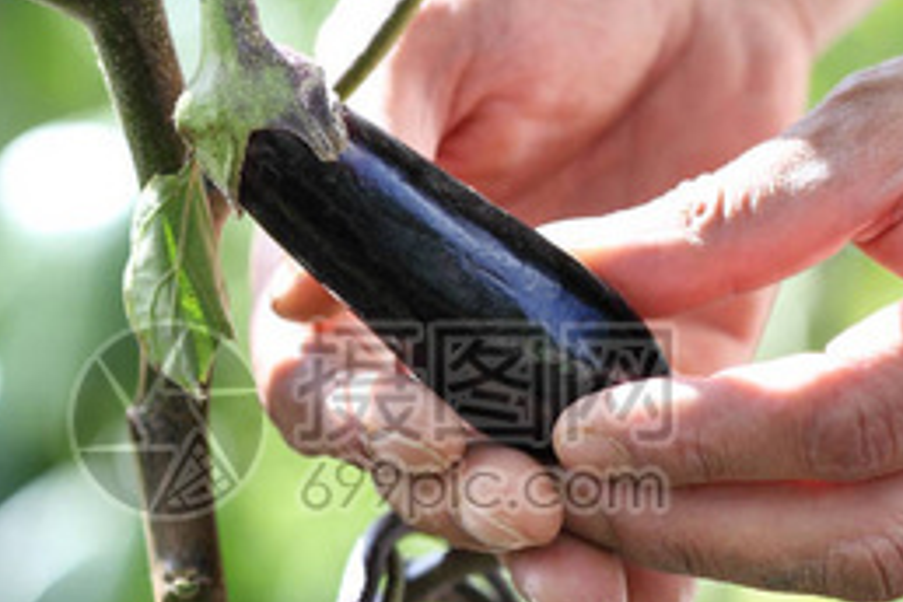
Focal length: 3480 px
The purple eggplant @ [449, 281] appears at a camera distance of 73.2 cm.
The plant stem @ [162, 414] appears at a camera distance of 74.2 cm.
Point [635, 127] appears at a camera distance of 95.7 cm.
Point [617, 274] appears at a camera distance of 76.8 cm.
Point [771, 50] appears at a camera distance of 97.1 cm.
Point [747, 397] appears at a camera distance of 72.8 cm.
